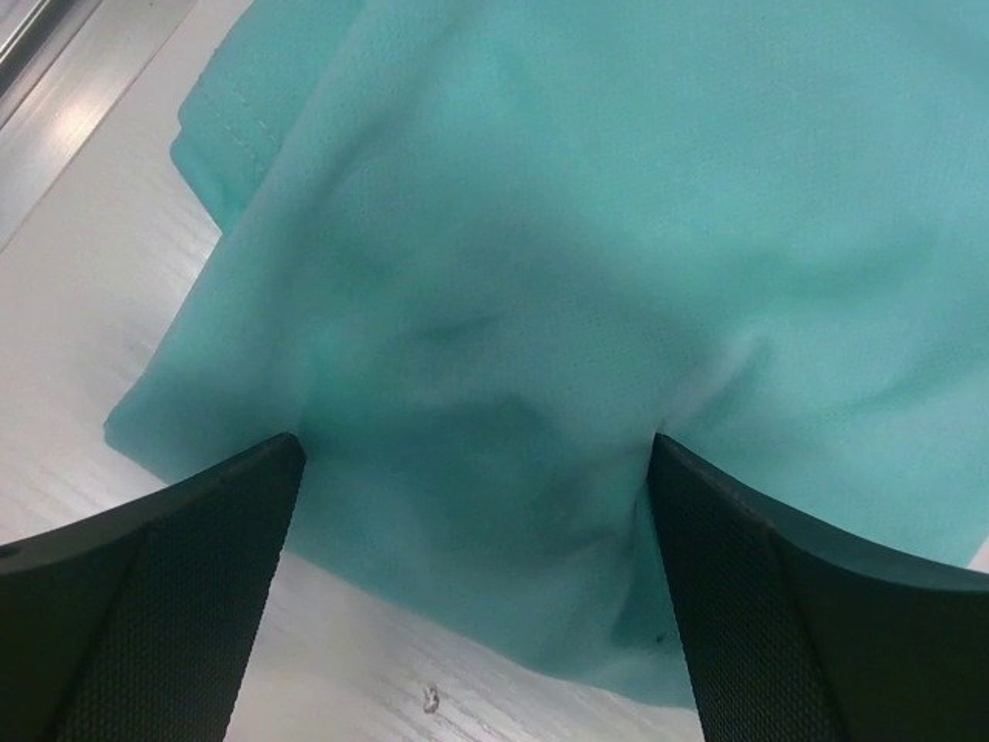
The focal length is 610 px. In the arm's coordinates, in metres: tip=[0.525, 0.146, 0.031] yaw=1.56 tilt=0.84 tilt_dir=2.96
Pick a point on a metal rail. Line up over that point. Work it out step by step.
Metal rail: at (62, 62)
Spot straight below the gripper: (469, 444)
Gap right in the picture ≈ -0.095 m
Gap up in the picture ≈ 0.091 m
Picture right, in the arm's axes = (cos(yaw), sin(yaw)) = (cos(1.56), sin(1.56)) = (0.011, 1.000)
Picture up, in the arm's axes = (-sin(yaw), cos(yaw)) = (-1.000, 0.011)
Move = gap right * picture right + gap up * picture up = -0.095 * (0.011, 1.000) + 0.091 * (-1.000, 0.011) = (-0.092, -0.094) m
Target = tip + move = (0.525, 0.146) + (-0.092, -0.094) = (0.433, 0.052) m
Distance to move = sqrt((-0.092)^2 + (-0.094)^2) = 0.132 m
Lined up before the move (within 0.02 m)? 0.132 >= 0.02, so no
